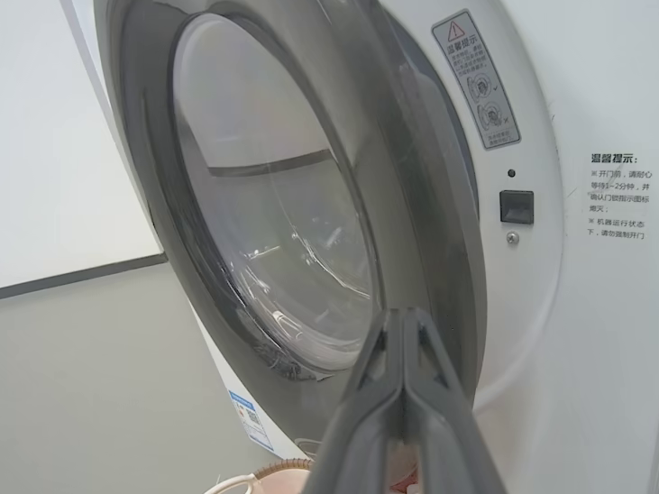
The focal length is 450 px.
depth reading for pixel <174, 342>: 131.3 cm.
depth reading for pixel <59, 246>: 198.2 cm.
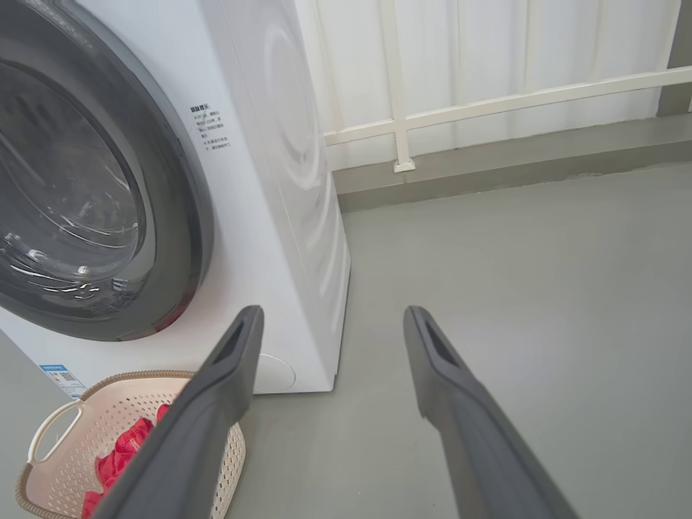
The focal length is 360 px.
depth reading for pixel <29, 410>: 77.4 cm.
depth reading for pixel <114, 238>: 52.2 cm.
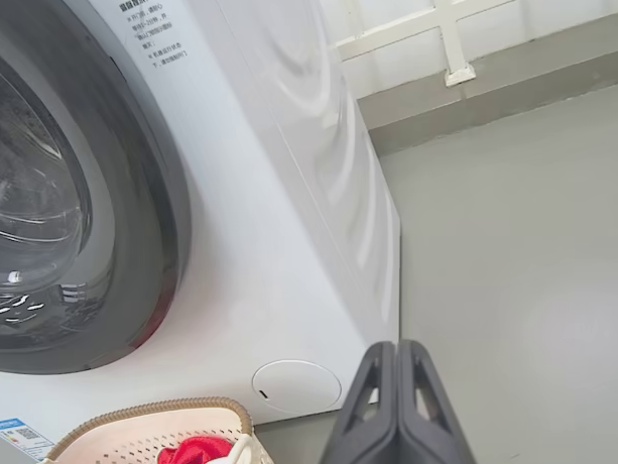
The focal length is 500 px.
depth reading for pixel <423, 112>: 126.0 cm.
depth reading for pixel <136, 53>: 42.6 cm.
